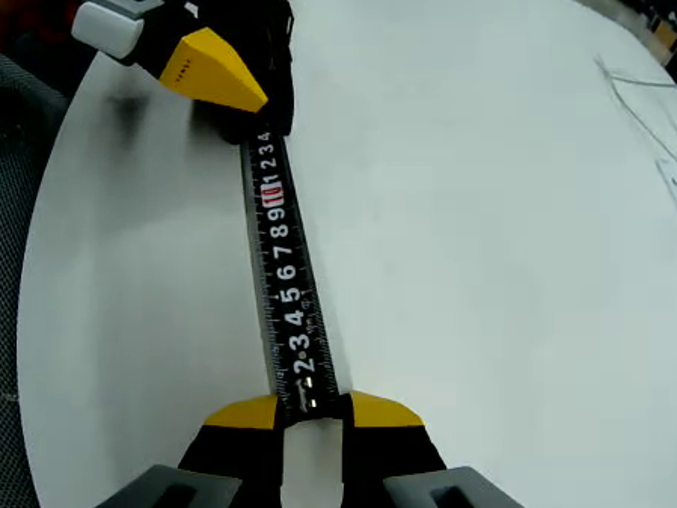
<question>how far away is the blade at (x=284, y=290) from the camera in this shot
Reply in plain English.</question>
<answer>The blade at (x=284, y=290) lies at roughly 119 mm from the camera.</answer>
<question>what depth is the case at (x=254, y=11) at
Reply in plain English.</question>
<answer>Measured from the camera, the case at (x=254, y=11) is 131 mm away.</answer>
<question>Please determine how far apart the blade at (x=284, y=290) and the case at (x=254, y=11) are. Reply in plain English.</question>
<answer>The case at (x=254, y=11) lies at a distance from the blade at (x=284, y=290) of about 147 mm.</answer>
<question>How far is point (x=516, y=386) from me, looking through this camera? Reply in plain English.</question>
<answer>The camera's distance to point (x=516, y=386) comes out to 125 mm.</answer>
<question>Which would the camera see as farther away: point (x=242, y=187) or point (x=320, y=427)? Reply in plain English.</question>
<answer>Measured from the camera, the farther of point (x=242, y=187) and point (x=320, y=427) is point (x=242, y=187).</answer>
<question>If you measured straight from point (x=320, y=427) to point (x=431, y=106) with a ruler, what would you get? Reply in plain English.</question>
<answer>The actual distance between point (x=320, y=427) and point (x=431, y=106) is close to 182 mm.</answer>
